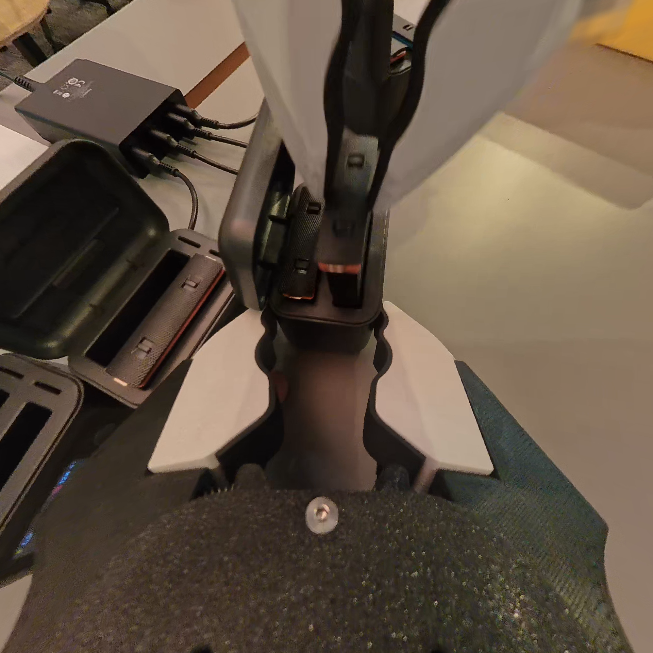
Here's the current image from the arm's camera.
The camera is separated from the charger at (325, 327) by 0.114 metres.
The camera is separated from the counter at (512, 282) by 0.169 metres.
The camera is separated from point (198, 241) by 0.126 metres.
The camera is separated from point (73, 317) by 0.115 metres.
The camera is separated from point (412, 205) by 0.192 metres.
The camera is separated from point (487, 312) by 0.162 metres.
